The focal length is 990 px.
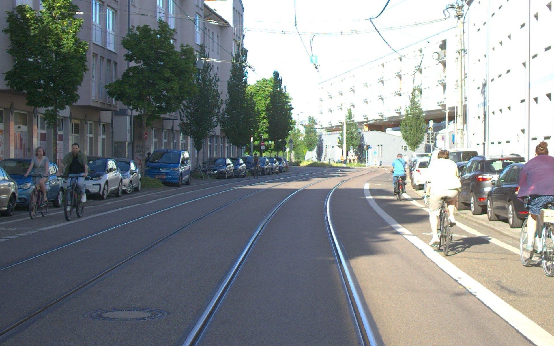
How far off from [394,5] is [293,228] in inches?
236

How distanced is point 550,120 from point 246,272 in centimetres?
2449

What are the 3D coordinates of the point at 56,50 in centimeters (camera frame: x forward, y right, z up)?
(3332, -736, 400)

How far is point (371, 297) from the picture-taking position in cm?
1065

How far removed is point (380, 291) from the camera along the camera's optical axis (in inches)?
439

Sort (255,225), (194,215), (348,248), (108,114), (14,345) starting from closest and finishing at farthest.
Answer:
1. (14,345)
2. (348,248)
3. (255,225)
4. (194,215)
5. (108,114)

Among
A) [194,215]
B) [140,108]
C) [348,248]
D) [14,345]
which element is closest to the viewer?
[14,345]

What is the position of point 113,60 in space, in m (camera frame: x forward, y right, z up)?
(49.14, -8.02, 5.38)

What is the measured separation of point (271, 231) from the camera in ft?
64.2

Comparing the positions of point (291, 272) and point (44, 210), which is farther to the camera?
point (44, 210)

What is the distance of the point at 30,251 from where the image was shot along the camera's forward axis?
15338mm

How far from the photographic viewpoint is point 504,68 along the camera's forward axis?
47.0 metres

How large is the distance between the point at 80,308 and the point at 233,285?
2.30 meters

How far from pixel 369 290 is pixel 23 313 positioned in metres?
3.88

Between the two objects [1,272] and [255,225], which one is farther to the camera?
[255,225]

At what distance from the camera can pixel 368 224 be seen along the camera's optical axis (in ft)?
72.5

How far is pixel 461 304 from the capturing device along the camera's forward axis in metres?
10.4

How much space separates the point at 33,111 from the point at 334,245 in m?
26.3

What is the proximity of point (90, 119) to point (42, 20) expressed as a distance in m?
15.8

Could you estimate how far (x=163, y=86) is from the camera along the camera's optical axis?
157 ft

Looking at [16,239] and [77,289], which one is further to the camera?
[16,239]

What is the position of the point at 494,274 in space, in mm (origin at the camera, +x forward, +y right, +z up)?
(13322, 2962, -1402)

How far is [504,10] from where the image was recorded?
47.5 meters
